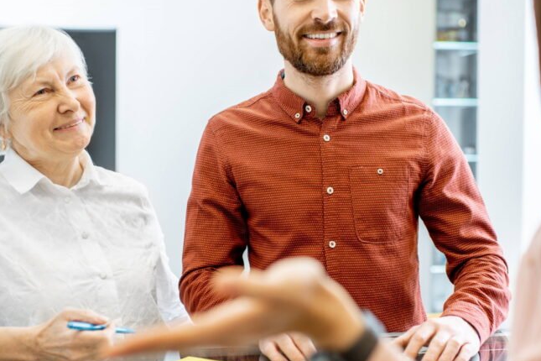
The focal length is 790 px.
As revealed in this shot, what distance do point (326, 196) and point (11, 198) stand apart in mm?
726

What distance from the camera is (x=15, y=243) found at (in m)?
1.71

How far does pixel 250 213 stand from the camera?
1.93m

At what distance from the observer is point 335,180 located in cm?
192

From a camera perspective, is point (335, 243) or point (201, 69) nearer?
point (335, 243)

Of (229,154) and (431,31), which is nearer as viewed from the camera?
(229,154)

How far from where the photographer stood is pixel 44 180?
1.81 meters

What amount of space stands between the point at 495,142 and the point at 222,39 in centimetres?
236

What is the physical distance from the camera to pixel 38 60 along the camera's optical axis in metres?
1.84

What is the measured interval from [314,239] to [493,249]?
0.42m

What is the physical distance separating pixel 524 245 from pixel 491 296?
2079 millimetres

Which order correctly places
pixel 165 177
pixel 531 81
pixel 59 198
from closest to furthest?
1. pixel 59 198
2. pixel 531 81
3. pixel 165 177

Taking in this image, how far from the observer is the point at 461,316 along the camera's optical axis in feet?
4.77

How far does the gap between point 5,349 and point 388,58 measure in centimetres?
449

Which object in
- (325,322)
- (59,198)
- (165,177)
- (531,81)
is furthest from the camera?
(165,177)

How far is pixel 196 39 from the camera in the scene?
551cm

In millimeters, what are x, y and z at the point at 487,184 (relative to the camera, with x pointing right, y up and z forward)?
(1074, -19, 3910)

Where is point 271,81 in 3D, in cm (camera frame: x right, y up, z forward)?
(1, 69, 550)

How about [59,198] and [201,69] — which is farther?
[201,69]

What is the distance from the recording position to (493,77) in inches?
148

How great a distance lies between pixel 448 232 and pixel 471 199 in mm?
112

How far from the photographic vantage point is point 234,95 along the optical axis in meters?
5.54

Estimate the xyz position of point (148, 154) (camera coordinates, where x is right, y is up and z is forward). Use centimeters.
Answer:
(-84, 18, 544)
